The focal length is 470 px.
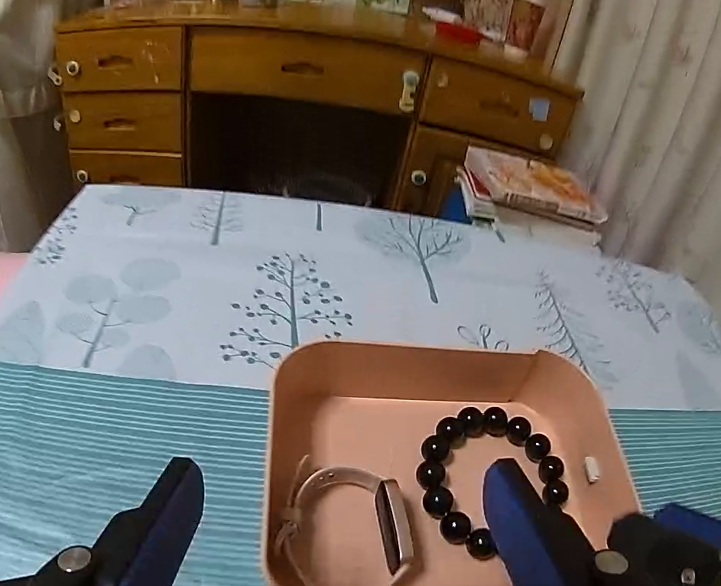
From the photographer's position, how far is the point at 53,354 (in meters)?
0.25

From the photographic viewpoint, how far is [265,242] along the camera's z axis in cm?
36.2

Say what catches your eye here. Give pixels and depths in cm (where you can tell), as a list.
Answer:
- wooden desk (309,86): 92.1 cm
- peach square tray (600,408): 22.7 cm
- black bead bracelet (433,474)
- pale-strapped watch (340,530): 20.1 cm

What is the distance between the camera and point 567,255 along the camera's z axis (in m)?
0.43

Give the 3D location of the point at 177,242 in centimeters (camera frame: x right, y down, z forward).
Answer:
(-14.1, -4.2, 34.4)

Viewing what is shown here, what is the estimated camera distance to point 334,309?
1.044 ft

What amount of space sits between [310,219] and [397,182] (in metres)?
0.73

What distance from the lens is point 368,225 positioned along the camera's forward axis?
0.40 metres

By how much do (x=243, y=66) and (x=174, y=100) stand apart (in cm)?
17.8

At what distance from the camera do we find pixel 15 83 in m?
0.82

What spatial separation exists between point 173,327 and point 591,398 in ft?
0.83

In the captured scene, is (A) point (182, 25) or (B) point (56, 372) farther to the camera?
(A) point (182, 25)

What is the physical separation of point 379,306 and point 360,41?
74.3cm

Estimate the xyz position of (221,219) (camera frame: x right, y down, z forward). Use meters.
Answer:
(-0.114, -0.063, 0.376)

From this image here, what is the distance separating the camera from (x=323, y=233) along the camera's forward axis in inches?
15.06

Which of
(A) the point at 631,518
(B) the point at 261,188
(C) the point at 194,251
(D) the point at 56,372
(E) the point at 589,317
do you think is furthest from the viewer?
(B) the point at 261,188

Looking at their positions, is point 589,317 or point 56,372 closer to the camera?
point 56,372

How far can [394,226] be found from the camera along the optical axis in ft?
1.34
